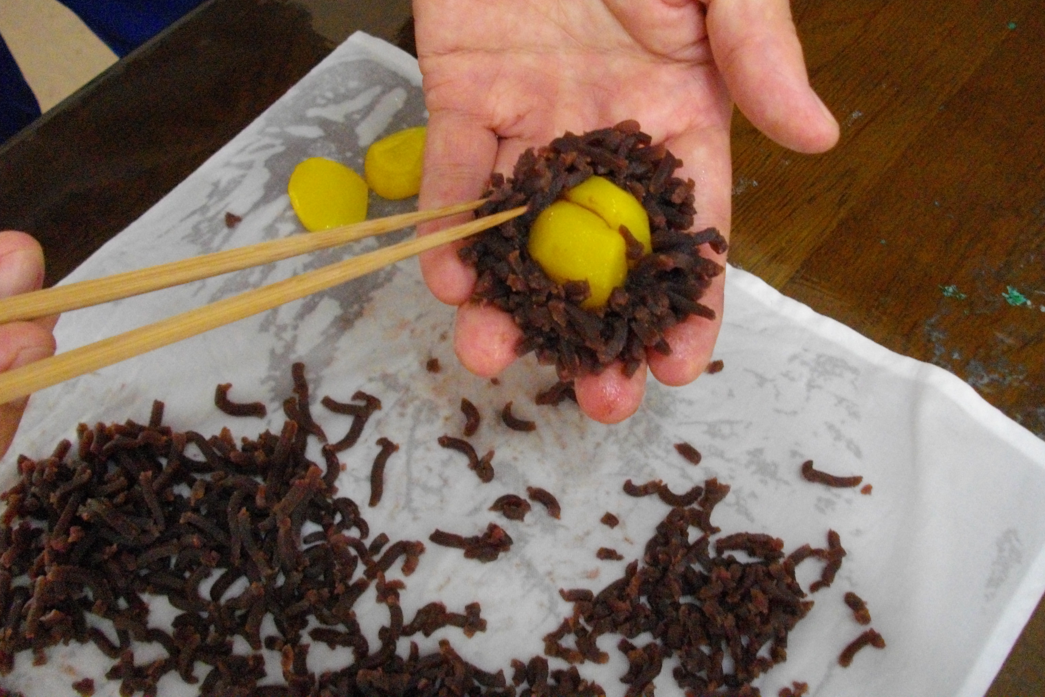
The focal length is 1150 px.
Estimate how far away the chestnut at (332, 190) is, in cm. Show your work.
Edges: (288, 194), (368, 194)
Real size ≈ 2.8 cm
Apparent size = 368 − 288 = 80 px
Depth = focal length × real size ÷ apparent size = 1150 × 2.8 ÷ 80 = 40.2 cm
